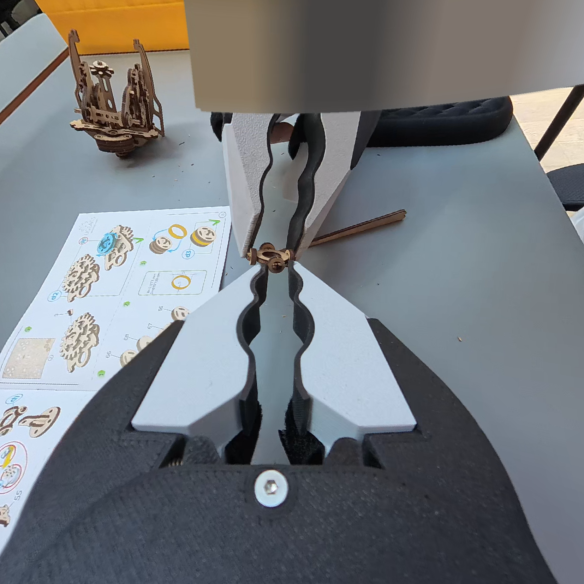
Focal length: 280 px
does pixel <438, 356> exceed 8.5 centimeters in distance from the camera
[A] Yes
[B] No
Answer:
A
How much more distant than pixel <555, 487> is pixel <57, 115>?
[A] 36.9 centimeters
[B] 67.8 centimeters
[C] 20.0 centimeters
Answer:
C
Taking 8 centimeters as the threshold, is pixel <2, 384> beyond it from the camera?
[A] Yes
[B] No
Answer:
A
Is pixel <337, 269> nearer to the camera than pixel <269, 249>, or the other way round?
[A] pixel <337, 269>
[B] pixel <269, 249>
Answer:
B
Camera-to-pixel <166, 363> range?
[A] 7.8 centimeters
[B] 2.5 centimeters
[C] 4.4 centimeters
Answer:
A
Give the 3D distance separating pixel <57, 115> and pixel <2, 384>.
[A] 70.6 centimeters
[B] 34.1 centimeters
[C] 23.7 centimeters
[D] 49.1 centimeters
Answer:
B
